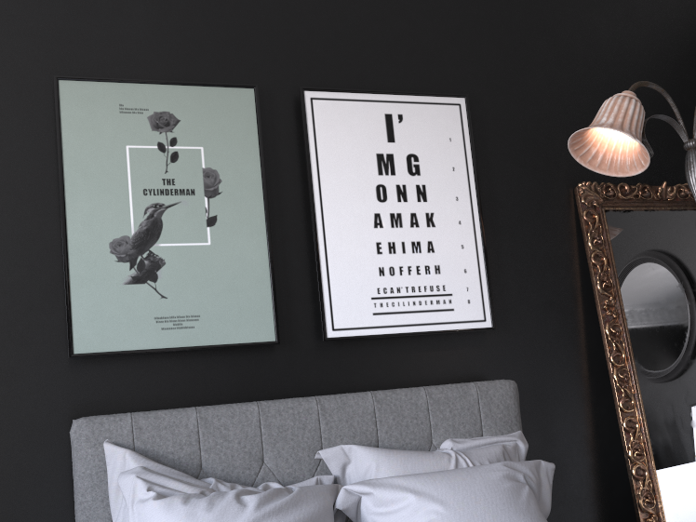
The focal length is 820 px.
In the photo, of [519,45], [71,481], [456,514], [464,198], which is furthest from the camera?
[519,45]

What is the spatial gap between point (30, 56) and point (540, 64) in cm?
228

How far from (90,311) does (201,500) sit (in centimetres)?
91

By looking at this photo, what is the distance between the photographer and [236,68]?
11.5 feet

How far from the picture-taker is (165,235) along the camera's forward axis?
3211 millimetres

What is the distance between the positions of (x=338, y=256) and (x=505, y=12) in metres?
1.53

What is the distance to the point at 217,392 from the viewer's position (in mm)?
3197

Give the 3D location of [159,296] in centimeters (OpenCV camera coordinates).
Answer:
(-72, 14, 315)

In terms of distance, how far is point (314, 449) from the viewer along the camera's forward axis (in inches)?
122

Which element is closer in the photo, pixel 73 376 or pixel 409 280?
pixel 73 376

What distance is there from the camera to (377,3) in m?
3.79

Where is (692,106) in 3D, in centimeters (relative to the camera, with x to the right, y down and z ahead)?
(177, -79, 427)

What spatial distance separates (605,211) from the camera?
154 inches

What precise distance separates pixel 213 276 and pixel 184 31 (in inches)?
40.9

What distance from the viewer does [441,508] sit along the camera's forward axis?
8.64ft

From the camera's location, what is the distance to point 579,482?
3.62 m

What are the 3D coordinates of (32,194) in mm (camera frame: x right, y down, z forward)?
(-1183, -249, 3136)

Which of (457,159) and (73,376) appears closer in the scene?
(73,376)

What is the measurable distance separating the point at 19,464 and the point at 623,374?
2.53 meters

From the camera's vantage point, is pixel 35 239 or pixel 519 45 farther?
pixel 519 45

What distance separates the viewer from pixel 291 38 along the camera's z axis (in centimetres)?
361

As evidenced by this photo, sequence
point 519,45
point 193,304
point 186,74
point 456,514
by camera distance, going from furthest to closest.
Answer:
point 519,45, point 186,74, point 193,304, point 456,514

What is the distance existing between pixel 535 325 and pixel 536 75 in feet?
3.97
